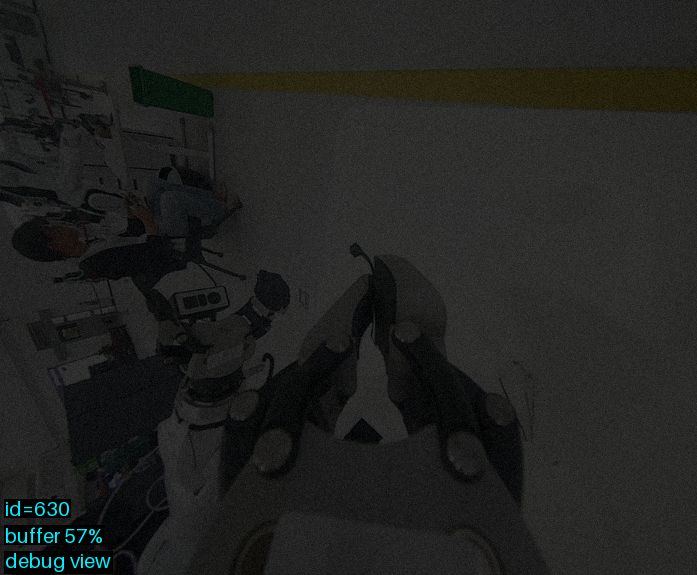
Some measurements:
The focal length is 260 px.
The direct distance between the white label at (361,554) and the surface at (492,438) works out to 1.5 inches.
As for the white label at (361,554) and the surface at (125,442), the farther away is the surface at (125,442).
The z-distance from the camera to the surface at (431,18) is 32.7 inches.
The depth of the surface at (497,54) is 28.4 inches.
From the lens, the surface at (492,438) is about 2.4 inches away.
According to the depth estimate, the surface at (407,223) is 14.7 inches from the camera.
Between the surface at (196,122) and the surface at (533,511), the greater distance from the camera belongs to the surface at (196,122).
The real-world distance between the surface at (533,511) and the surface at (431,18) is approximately 54.1 inches.
